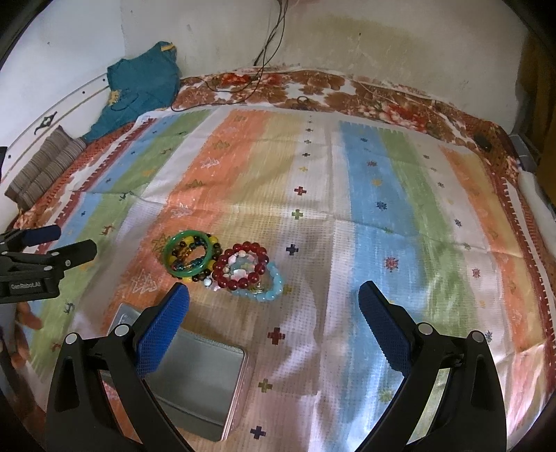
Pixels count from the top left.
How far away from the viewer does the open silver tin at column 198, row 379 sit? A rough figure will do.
about 177 mm
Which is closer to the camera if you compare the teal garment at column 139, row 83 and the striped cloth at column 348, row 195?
the striped cloth
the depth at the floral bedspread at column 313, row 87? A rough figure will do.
about 664 mm
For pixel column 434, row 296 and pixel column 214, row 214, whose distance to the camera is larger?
pixel column 214, row 214
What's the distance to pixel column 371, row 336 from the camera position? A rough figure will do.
about 208 mm
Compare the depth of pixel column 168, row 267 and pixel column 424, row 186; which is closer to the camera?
pixel column 168, row 267
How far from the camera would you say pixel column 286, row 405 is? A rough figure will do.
about 158 mm
